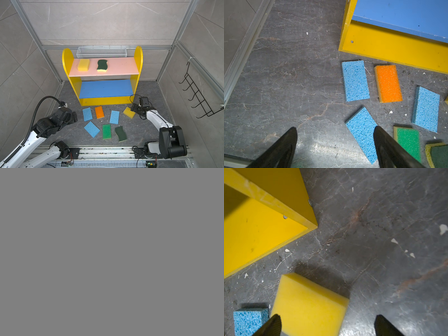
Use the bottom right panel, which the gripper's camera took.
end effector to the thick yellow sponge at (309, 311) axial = 0.033 m
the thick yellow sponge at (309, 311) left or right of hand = left
